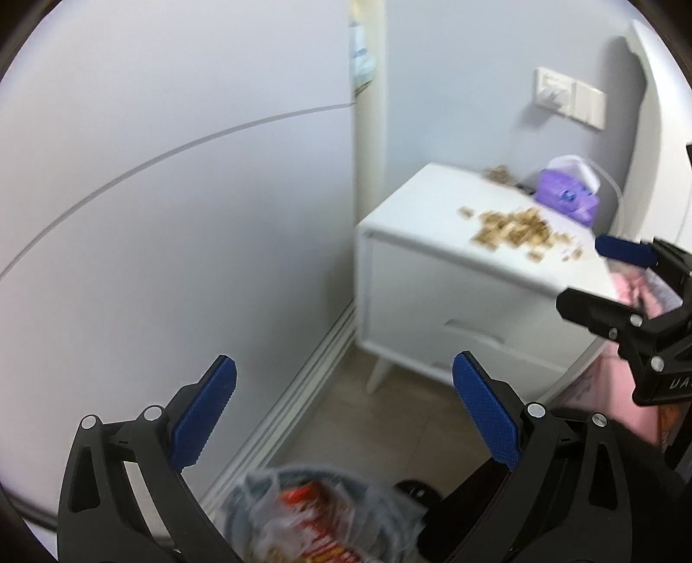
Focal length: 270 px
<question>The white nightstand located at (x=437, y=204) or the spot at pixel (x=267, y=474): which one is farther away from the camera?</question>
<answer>white nightstand located at (x=437, y=204)</answer>
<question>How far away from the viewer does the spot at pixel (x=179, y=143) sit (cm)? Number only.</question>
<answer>21.0</answer>
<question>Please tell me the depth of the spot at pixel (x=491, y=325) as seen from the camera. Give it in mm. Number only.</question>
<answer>326</answer>
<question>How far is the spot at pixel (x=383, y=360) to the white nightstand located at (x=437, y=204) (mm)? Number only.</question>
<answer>368</answer>
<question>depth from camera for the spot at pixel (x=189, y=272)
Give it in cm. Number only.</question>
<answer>28.2</answer>
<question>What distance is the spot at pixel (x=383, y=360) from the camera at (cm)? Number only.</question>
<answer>58.8</answer>
